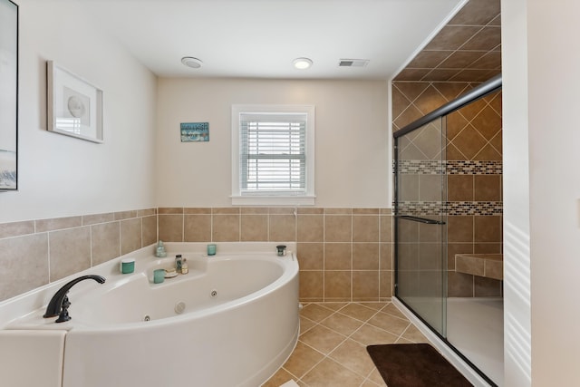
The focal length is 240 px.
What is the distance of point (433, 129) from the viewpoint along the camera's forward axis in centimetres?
199

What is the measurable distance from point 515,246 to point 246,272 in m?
1.96

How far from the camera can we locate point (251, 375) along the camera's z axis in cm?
140

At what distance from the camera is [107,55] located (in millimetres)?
1805

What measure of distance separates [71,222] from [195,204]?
1.10m

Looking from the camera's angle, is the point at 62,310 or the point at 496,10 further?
the point at 496,10

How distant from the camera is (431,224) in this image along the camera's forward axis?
2.02 meters

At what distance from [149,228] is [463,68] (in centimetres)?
336

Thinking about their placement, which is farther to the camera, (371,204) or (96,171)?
(371,204)

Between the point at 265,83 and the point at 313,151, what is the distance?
87cm

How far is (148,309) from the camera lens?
184 centimetres

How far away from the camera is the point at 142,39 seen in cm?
190

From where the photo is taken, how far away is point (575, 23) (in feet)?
3.30

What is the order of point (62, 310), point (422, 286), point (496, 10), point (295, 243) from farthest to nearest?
point (295, 243) → point (422, 286) → point (496, 10) → point (62, 310)

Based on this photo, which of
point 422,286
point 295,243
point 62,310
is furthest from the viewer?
point 295,243

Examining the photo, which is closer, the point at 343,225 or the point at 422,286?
the point at 422,286

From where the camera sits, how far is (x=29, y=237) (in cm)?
124

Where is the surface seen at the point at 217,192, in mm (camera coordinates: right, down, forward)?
(-748, -9, 2535)

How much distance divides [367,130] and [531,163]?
1.66 meters

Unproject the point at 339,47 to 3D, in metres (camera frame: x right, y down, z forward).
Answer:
(0.40, -1.19, 1.99)

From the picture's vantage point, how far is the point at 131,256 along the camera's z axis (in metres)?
2.06

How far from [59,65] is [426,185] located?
8.75ft

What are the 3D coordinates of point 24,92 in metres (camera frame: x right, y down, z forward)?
(-1.32, -0.50, 1.21)
